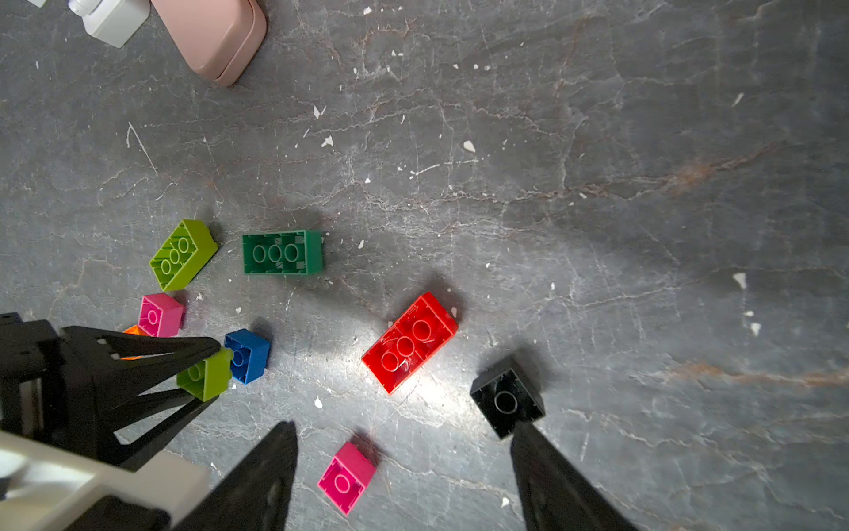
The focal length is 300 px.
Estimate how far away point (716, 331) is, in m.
0.16
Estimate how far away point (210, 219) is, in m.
0.29
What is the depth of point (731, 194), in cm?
15.8
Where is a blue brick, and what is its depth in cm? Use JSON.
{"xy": [249, 345], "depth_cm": 25.4}
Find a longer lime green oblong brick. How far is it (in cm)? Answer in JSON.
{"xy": [190, 246], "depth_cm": 27.4}
